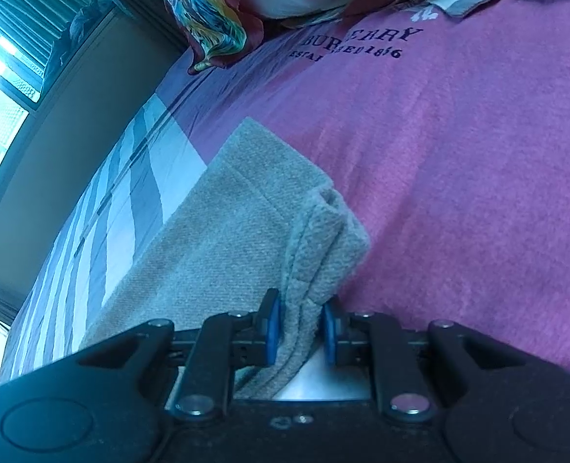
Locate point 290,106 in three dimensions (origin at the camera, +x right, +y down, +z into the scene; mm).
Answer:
(4, -91, 255)

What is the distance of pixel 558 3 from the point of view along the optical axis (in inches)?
4.66

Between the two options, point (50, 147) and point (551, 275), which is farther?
point (50, 147)

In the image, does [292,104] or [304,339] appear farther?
[292,104]

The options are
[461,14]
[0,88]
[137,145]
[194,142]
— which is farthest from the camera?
[0,88]

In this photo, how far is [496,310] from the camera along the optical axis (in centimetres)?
9.0

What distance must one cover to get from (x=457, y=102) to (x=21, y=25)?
2809 millimetres

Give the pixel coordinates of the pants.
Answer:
(240, 234)

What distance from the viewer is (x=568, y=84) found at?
0.10 meters

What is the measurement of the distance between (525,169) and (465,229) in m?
0.03

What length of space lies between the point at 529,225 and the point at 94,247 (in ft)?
1.73

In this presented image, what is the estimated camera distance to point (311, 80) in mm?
256

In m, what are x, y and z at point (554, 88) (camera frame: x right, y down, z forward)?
(0.105, -0.056, 0.106)

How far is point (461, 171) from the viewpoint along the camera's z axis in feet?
0.41

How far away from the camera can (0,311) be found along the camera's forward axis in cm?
157.4

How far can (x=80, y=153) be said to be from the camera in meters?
1.64

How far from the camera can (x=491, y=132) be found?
4.80 inches

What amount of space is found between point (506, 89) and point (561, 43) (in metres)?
0.04
